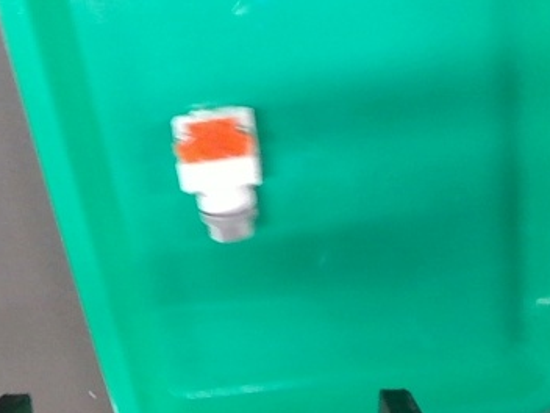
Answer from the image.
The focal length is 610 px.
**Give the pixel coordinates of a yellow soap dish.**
This photo doesn't show any yellow soap dish.

